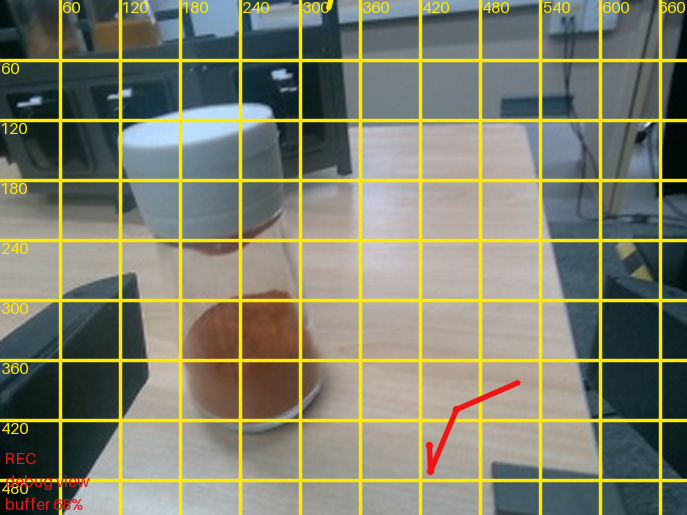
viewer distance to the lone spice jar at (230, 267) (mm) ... 175
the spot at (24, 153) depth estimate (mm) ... 515
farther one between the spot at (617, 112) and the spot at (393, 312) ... spot at (617, 112)
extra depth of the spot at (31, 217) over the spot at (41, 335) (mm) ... 448
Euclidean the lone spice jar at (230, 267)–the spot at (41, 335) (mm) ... 108
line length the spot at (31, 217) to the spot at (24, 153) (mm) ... 74
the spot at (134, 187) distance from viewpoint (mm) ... 168
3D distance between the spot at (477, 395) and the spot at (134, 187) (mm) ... 181
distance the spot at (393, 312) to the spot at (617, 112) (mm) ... 1760
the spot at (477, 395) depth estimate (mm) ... 230
